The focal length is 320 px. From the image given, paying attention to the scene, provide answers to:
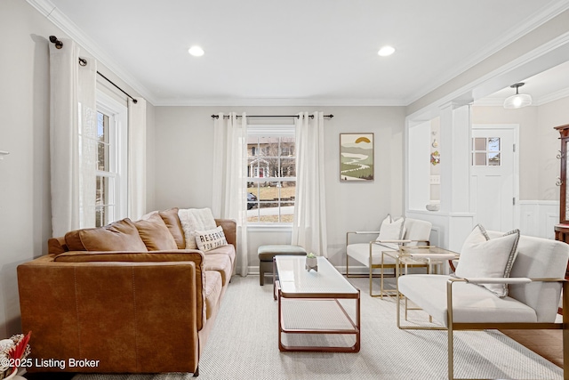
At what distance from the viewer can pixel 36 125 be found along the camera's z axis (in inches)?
87.2

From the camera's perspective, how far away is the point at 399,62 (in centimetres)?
330

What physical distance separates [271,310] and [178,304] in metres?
1.53

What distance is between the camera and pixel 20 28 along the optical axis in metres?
2.06

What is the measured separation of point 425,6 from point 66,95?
2676 millimetres

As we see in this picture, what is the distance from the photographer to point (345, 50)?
3000mm

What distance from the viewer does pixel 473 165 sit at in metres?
4.76

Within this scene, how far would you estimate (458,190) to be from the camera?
364 centimetres

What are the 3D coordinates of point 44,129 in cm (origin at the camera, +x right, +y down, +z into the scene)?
(-173, -43, 229)

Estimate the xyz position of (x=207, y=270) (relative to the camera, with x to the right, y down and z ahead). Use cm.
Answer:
(-69, 73, 288)

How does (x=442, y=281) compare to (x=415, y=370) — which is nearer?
(x=415, y=370)

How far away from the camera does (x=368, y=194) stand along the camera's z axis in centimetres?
468

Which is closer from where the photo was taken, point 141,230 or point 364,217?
point 141,230

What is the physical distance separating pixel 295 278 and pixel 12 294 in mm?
1942

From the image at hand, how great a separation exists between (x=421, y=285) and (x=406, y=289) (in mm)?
130

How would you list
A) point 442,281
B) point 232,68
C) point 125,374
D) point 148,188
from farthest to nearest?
point 148,188 → point 232,68 → point 442,281 → point 125,374

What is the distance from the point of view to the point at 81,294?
179 centimetres

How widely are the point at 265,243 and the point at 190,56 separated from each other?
8.67 feet

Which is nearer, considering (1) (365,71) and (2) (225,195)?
(1) (365,71)

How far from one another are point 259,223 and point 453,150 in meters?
2.73

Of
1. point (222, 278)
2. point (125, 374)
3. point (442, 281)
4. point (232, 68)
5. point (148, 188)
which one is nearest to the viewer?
point (125, 374)

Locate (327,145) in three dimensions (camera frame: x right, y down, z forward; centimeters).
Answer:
(63, -65, 465)

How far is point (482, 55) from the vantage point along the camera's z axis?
9.87 ft
